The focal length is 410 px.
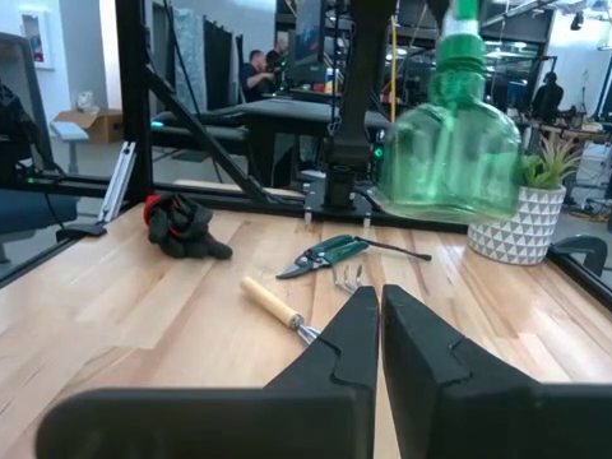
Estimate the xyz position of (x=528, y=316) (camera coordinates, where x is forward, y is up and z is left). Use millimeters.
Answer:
(480, -107, -272)

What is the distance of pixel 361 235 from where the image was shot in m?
0.705

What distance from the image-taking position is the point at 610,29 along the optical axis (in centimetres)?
447.3

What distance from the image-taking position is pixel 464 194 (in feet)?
0.760

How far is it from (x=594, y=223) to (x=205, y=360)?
15.630ft

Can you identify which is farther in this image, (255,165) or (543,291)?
(255,165)

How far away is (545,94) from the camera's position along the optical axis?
16.080 ft

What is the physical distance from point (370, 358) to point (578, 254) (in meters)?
0.726

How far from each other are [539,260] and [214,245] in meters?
0.507

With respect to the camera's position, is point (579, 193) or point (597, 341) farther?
point (579, 193)

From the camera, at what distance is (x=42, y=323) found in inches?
16.27

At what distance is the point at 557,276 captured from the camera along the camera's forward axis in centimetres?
60.2

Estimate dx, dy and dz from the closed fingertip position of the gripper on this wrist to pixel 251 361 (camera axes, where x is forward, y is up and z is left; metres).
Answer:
(0.269, -0.100, 0.068)

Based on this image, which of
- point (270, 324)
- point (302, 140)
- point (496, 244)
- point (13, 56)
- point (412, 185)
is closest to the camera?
point (412, 185)

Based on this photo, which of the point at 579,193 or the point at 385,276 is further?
the point at 579,193

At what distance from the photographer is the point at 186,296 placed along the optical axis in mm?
477

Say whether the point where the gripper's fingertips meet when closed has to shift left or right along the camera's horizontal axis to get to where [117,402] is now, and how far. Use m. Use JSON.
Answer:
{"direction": "left", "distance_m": 0.036}

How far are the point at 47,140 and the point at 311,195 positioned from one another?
5.350 feet

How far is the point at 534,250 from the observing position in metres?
0.621

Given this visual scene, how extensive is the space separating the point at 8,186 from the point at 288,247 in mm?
546

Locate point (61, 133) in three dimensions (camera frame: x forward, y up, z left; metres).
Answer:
(1.707, 0.380, 0.958)

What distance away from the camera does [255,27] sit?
16.603ft

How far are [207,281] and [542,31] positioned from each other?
5.860 m

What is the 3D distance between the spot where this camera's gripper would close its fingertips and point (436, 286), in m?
0.465

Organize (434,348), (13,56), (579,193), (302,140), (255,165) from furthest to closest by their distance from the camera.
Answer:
1. (579,193)
2. (13,56)
3. (302,140)
4. (255,165)
5. (434,348)

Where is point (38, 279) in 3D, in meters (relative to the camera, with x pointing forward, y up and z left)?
(0.491, -0.057, 0.301)

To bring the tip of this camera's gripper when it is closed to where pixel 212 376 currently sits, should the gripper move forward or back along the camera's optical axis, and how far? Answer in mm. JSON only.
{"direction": "forward", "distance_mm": 247}
